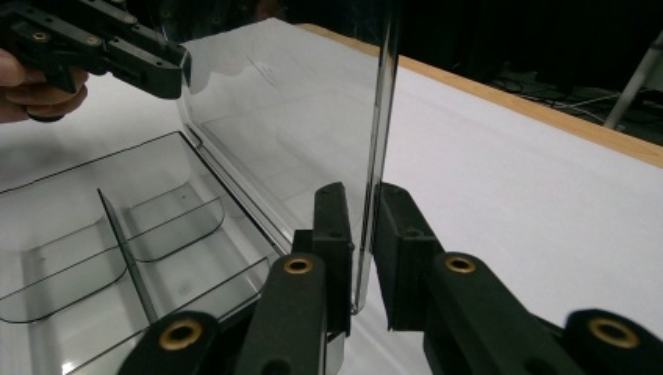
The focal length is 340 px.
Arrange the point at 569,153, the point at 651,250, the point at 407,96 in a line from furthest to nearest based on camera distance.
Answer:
the point at 407,96 → the point at 569,153 → the point at 651,250

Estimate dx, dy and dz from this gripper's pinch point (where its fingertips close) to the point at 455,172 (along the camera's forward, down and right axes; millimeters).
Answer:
(150, -21, 88)

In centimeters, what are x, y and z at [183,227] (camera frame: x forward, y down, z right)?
(20.5, 2.4, -8.9)

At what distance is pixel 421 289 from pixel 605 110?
1.863 metres

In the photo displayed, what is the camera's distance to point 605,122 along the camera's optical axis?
134.6 centimetres

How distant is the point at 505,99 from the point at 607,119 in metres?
1.354

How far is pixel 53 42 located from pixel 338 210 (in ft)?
0.639

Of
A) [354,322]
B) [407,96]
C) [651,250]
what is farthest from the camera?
[407,96]

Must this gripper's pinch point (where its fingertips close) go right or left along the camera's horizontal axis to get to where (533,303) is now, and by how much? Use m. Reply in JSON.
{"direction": "right", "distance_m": 0.100}

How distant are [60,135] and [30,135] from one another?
28mm

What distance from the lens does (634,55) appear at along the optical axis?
132.8 cm

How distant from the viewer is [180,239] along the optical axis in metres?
0.208

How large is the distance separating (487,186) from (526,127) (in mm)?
99

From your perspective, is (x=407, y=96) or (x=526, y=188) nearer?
(x=526, y=188)

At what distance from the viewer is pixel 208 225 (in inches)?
8.51

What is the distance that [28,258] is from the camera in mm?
209

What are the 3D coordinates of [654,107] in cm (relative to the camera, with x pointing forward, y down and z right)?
(143.0, -34.5, 137.3)

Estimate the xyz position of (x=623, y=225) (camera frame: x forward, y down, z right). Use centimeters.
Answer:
(21.9, 2.4, 19.0)

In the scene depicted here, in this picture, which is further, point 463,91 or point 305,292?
point 463,91

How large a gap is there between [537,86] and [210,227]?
1827mm

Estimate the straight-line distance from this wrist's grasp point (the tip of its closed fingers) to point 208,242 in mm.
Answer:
135

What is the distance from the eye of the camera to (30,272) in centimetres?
20.1

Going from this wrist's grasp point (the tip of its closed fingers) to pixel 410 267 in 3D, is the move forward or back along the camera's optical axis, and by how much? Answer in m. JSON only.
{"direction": "back", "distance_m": 0.035}

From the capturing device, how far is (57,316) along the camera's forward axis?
17.9cm

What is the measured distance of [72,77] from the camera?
0.200m

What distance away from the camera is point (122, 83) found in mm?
393

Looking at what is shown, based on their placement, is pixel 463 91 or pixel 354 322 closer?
pixel 354 322
